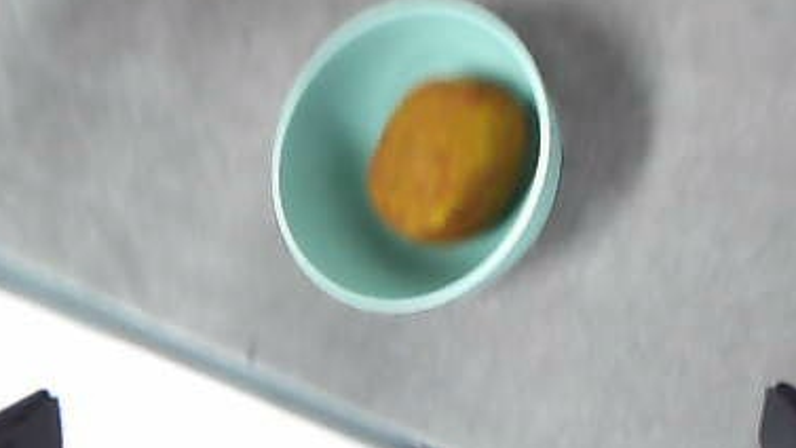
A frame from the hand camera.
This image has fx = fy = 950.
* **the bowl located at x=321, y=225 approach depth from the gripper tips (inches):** 9.8
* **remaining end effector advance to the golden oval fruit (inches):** 9.2
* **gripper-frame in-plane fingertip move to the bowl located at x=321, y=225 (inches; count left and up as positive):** (+1.4, -3.2)
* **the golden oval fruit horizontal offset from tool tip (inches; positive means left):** -0.6
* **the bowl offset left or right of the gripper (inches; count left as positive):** +1.4
